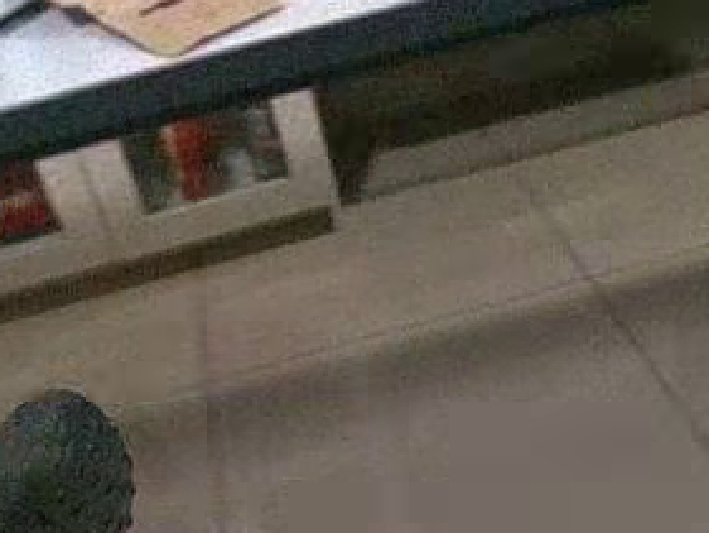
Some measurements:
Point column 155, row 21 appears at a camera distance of 425 mm.
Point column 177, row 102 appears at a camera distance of 402 mm.
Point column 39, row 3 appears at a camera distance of 489 mm.
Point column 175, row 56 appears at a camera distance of 399 mm.
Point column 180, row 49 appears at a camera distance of 401 mm.
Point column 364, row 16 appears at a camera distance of 399 mm.
